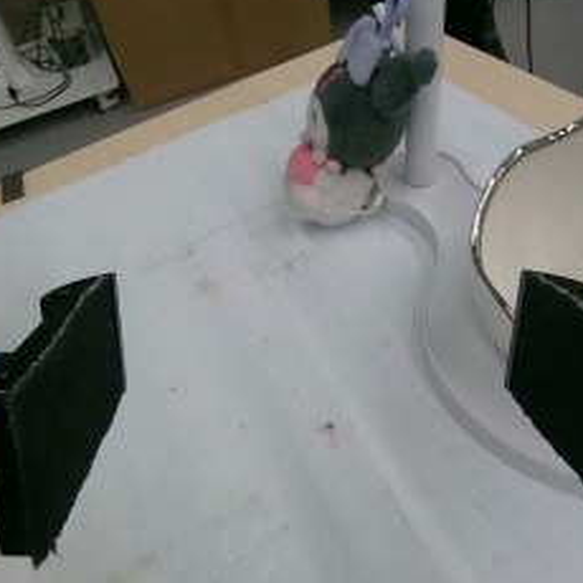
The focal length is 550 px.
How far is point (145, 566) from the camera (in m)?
0.239
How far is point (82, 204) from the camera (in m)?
0.438
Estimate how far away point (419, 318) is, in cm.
30.0
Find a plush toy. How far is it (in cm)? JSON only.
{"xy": [368, 87], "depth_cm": 29.2}
